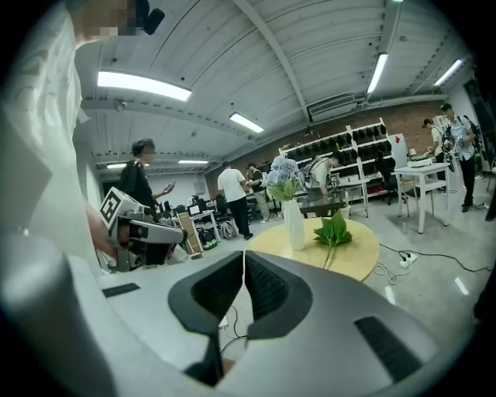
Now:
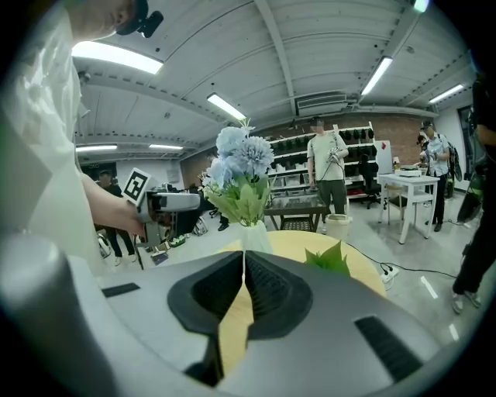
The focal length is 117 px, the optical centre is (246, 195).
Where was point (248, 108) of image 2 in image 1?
[265, 121]
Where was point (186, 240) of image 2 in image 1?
[217, 244]
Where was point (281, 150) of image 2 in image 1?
[300, 155]
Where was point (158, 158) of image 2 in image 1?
[185, 172]
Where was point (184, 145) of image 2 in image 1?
[209, 159]
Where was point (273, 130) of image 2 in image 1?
[290, 138]
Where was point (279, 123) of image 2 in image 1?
[295, 131]
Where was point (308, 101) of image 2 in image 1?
[319, 107]
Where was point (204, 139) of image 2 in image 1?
[226, 153]
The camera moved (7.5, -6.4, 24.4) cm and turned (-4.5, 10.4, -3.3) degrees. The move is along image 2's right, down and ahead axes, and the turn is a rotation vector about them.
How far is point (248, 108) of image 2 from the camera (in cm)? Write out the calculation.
In image 1: (265, 121)
Lens distortion: too large to triangulate
Estimated depth ≈ 279.8 cm
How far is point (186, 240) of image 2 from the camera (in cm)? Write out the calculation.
In image 1: (217, 244)
Lens distortion: too large to triangulate
Estimated depth ≈ 213.8 cm
